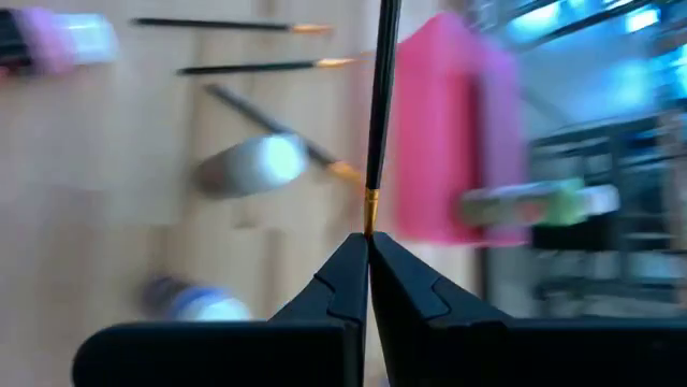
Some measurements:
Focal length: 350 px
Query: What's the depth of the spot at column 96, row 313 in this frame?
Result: 21.0 cm.
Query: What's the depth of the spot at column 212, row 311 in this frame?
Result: 15.9 cm.
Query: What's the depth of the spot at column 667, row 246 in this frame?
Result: 232.0 cm.
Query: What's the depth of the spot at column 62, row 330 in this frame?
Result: 20.0 cm.
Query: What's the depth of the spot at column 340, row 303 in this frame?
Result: 6.4 cm.
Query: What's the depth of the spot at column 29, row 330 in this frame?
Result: 19.1 cm.
